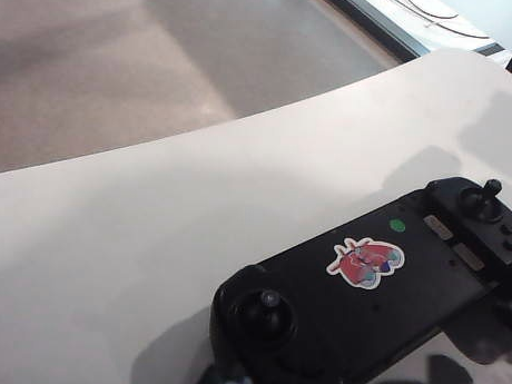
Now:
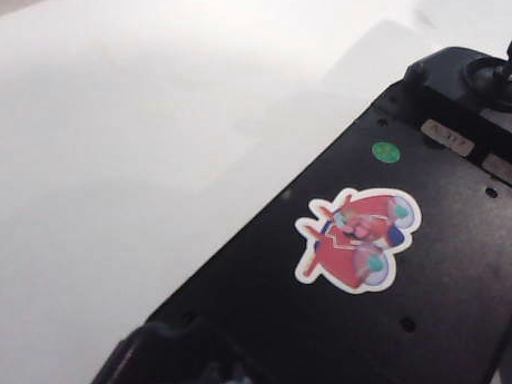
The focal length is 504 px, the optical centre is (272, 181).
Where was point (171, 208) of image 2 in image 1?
[275, 231]
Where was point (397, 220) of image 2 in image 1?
[390, 260]
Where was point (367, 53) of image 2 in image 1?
[417, 173]
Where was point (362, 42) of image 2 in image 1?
[415, 165]
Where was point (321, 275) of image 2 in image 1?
[339, 273]
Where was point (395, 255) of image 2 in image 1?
[382, 276]
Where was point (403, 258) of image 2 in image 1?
[385, 279]
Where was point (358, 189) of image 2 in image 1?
[374, 240]
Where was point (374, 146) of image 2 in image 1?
[392, 221]
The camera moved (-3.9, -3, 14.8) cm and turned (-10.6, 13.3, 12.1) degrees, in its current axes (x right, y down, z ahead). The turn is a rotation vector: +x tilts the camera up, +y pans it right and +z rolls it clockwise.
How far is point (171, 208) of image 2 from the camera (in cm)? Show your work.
In image 1: (275, 231)
Lens distortion: small
With the camera's turn undone = (275, 231) rotated by (10.6, -13.3, -12.1) degrees = (157, 149)
Disparity in y = 149 - 208 = -59 px
Pixels from centre = 149 - 181 = -32 px
Depth = (focal length * move down - pixels from centre * move ahead) / disparity = (504 * (-3) - (-32) * 14.8) / (-59) = (-1512 - (-473.6)) / (-59) = -1038.4 / (-59) = 17.6 cm
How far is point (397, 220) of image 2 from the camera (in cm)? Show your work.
In image 1: (390, 260)
Lens distortion: small
With the camera's turn undone = (390, 260) rotated by (10.6, -13.3, -12.1) degrees = (275, 152)
Disparity in x = 275 - 397 = -122 px
Pixels from centre = 275 - 272 = 3 px
Depth = (focal length * move right - pixels from centre * move ahead) / disparity = (504 * (-3.9) - 3 * 14.8) / (-122) = (-1965.6 - 44.4) / (-122) = -2010 / (-122) = 16.5 cm
